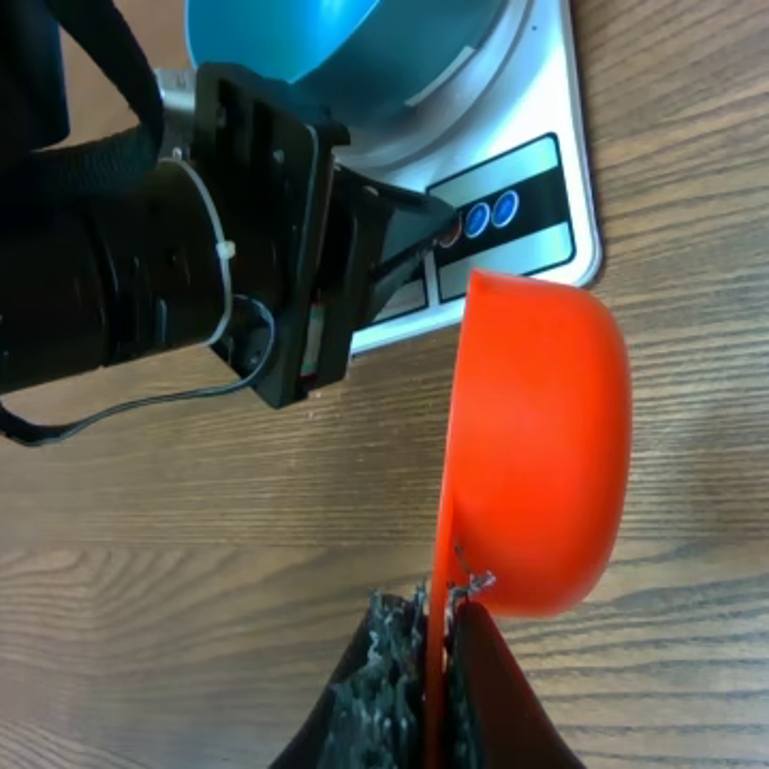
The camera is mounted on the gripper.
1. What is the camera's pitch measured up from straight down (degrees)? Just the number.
44
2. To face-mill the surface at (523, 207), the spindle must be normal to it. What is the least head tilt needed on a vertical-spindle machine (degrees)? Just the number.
8
